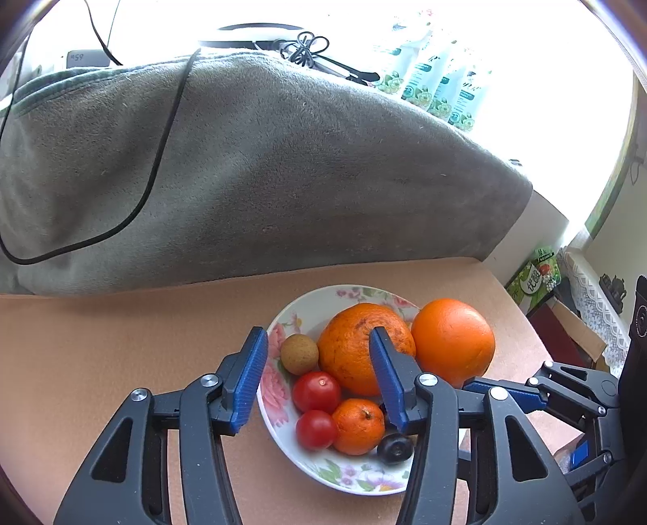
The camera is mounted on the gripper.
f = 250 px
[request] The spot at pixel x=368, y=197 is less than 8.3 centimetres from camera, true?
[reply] nope
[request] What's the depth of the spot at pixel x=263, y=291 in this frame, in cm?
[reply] approximately 22.2 centimetres
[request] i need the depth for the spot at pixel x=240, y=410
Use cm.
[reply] approximately 7.0 centimetres
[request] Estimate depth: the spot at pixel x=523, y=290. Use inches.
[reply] approximately 22.6 inches
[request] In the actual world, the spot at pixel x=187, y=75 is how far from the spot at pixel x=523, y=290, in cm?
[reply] approximately 87.1 centimetres
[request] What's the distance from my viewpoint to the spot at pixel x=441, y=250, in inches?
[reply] approximately 12.9 inches
